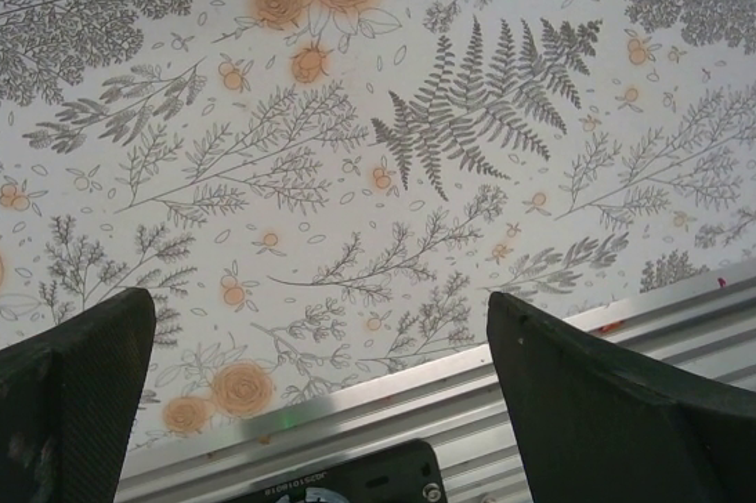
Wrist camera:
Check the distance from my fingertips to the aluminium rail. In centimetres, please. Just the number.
38
